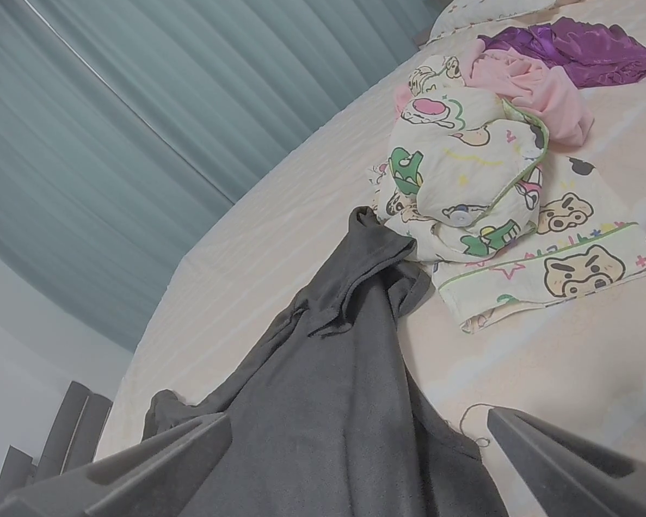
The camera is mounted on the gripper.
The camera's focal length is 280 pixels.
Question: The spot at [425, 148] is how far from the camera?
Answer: about 189 millimeters

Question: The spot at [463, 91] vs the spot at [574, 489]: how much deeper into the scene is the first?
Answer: about 173 millimeters

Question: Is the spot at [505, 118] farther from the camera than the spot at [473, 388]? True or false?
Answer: true

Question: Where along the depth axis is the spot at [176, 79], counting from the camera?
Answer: about 1232 millimeters

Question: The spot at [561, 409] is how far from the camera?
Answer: about 101 millimeters

